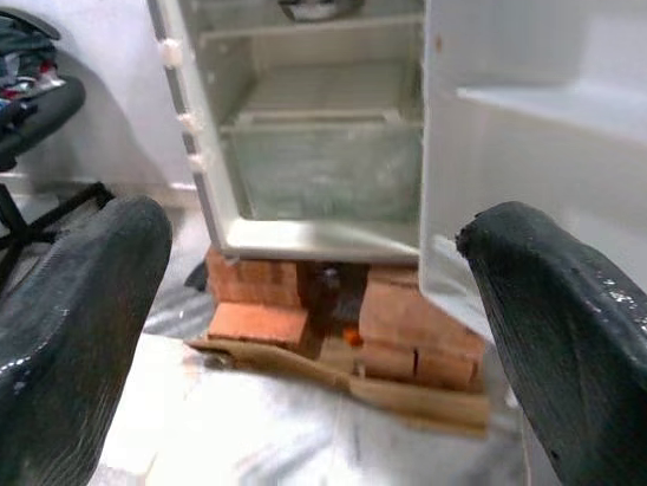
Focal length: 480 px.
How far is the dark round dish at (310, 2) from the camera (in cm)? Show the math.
Actual size ≈ 14.4 cm
Endpoints: (278, 2), (365, 2)
Size in pixels = 365 - 278 = 87 px
Depth = focal length × actual size / size in pixels = 480 × 14.4 / 87 = 79.4 cm
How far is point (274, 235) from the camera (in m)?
0.960
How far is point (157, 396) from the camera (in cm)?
97.2
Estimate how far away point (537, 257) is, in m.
0.076
